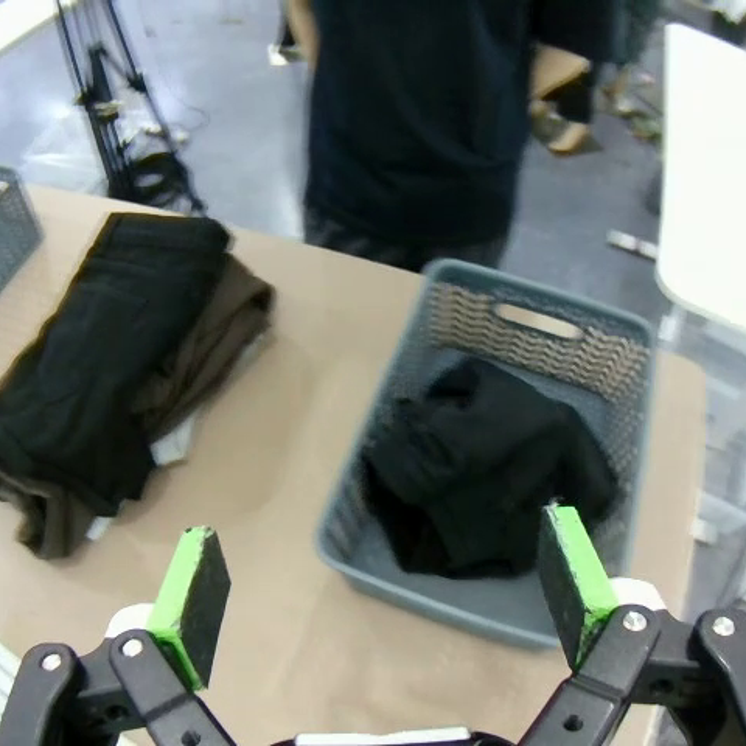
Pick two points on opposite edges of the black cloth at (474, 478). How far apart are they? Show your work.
Real size ≈ 19.4 cm
Endpoints: (385, 533), (577, 415)
Apparent size = √((577 − 385)² + (533 − 415)²) = 225 px
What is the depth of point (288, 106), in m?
2.397
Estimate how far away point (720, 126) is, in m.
0.951
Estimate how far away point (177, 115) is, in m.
2.374
